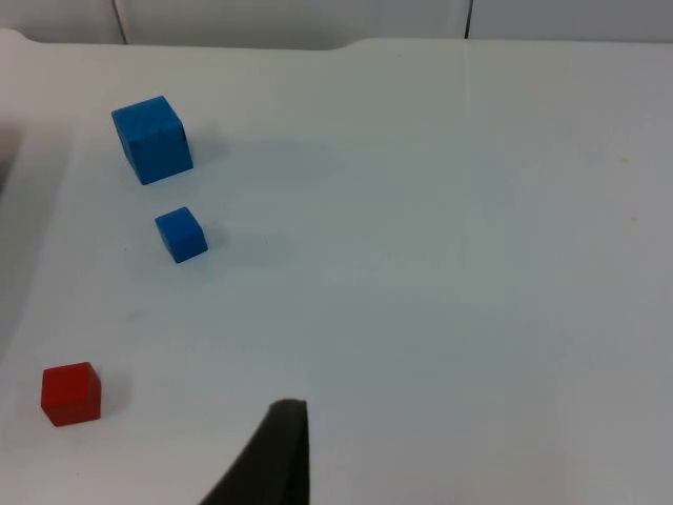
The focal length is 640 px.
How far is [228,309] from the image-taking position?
0.490 meters

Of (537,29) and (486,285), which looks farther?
(537,29)

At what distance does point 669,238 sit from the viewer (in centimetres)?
53.2

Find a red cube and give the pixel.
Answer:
(72,395)

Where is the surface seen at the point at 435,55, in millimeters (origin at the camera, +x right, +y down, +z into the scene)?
(112, -240, 717)

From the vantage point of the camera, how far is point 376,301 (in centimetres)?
49.4

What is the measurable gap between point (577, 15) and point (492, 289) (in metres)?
0.395

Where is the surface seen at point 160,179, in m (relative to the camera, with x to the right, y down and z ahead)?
(-0.160, -0.083, 0.587)

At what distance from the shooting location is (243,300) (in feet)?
1.627

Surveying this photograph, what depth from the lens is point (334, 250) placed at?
52.8 cm

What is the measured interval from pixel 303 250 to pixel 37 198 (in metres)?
0.247

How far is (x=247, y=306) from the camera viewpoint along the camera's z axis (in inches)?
19.37

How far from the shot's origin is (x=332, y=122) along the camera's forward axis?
0.641 meters

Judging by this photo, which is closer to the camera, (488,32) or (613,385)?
(613,385)

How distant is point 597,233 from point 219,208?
0.322 m

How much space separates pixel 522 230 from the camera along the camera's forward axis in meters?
0.540

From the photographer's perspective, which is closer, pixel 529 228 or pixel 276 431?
pixel 276 431

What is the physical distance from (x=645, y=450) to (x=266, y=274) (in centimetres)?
29.4

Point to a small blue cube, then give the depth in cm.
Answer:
(180, 234), 50.7 cm
